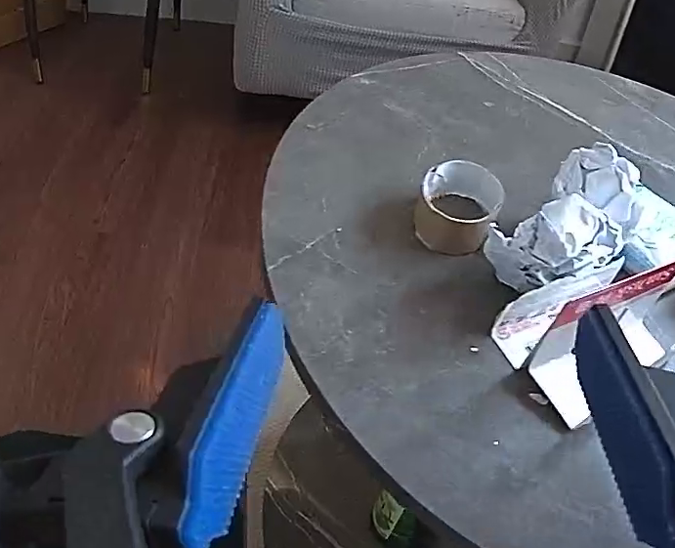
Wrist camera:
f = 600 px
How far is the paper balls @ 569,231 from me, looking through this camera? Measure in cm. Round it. The depth is 23 cm.
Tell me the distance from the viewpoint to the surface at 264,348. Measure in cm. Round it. About 11 cm from the camera.
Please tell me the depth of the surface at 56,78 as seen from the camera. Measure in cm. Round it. The camera is 134 cm from the surface at 56,78.
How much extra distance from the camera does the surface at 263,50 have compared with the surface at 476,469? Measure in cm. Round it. 92 cm farther.
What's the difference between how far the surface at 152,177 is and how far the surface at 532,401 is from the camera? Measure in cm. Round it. Around 90 cm deeper.
